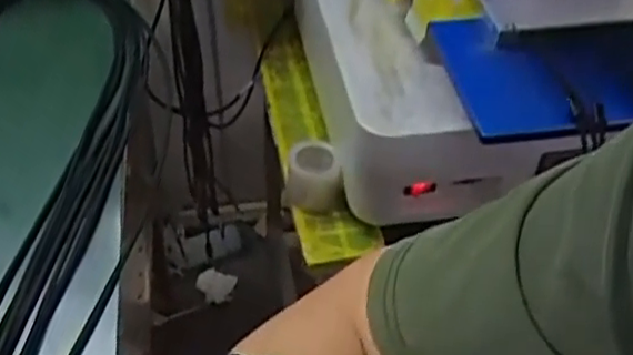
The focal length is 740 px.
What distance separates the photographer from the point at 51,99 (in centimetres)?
56.1

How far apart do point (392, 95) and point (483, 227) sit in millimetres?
336

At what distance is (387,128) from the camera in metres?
0.64

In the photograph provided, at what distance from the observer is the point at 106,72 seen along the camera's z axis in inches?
22.40

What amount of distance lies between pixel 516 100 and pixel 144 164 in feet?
1.77

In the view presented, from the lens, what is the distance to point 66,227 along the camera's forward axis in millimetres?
484

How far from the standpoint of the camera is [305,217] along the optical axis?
28.81 inches

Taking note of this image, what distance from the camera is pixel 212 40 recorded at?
3.856 ft

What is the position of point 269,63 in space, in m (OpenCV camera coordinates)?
(-0.058, -0.141, 0.916)

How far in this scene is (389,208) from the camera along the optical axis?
74.3cm

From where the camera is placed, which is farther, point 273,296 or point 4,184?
point 273,296

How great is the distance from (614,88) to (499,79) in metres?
0.17

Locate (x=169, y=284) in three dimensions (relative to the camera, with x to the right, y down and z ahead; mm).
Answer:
(-264, 193, 1328)

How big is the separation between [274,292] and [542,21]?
0.73m

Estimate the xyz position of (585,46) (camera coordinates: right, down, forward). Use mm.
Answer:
(268, -131, 740)

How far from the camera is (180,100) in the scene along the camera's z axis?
3.154 ft

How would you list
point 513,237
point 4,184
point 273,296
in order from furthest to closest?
point 273,296
point 4,184
point 513,237

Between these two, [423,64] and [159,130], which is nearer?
[423,64]

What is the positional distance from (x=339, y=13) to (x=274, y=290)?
0.74 meters

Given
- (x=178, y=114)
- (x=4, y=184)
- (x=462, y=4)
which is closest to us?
(x=4, y=184)

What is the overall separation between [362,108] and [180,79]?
371 mm

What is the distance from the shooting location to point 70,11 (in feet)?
2.23

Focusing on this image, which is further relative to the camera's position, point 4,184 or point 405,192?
point 405,192
